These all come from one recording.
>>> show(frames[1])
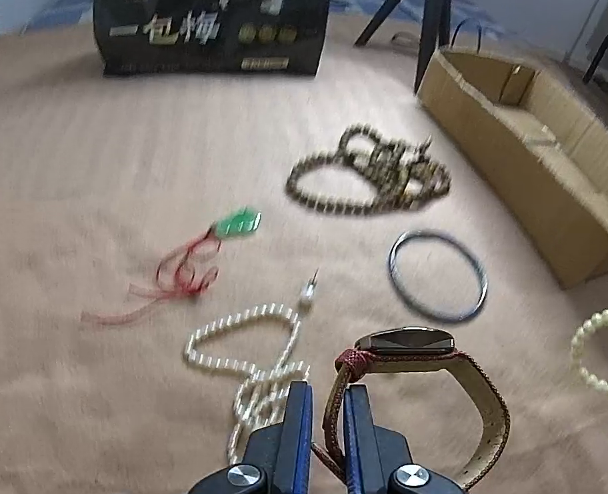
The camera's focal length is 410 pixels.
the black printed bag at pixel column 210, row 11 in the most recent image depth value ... 354 millimetres.
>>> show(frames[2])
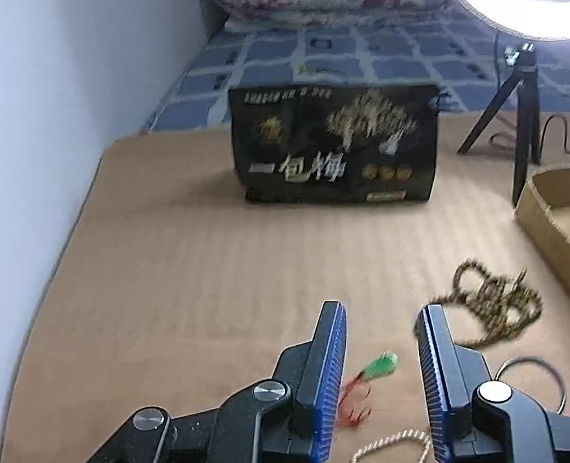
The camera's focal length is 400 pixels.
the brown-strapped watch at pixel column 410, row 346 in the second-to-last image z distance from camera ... 119 millimetres.
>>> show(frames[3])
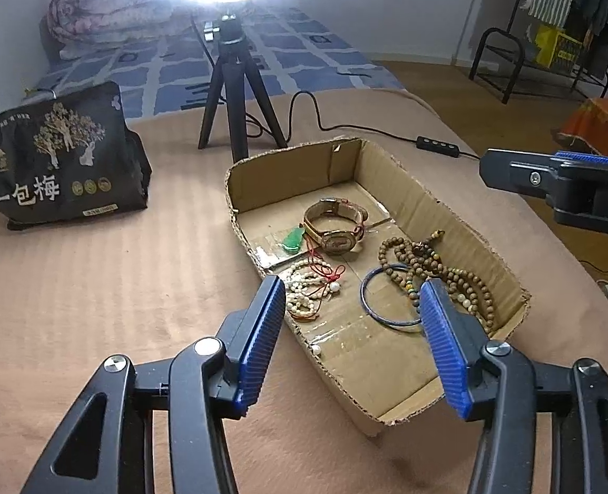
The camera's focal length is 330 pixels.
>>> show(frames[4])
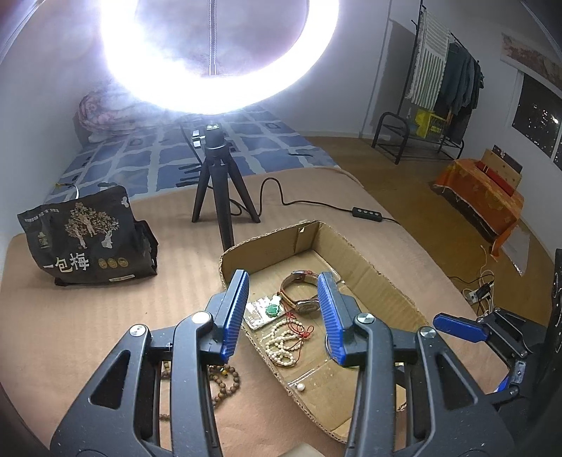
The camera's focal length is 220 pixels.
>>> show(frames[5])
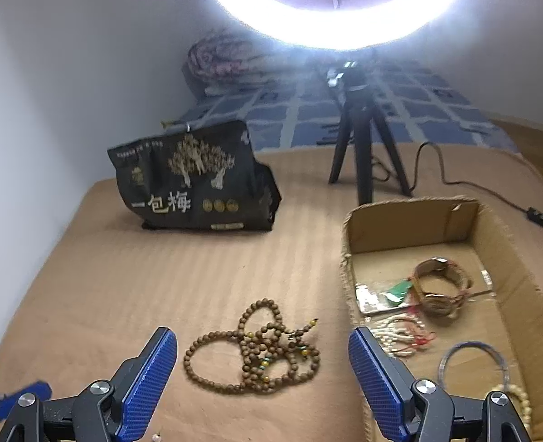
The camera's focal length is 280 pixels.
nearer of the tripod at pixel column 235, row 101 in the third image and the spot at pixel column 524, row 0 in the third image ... The tripod at pixel column 235, row 101 in the third image.
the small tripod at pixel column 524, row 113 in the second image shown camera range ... 404 millimetres.
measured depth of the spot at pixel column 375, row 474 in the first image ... 76 millimetres.
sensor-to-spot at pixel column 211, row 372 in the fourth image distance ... 193 millimetres.
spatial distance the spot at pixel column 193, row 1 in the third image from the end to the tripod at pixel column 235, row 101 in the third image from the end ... 121 millimetres.
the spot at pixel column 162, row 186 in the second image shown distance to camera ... 551 millimetres.
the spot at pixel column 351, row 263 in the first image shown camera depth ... 257 millimetres.
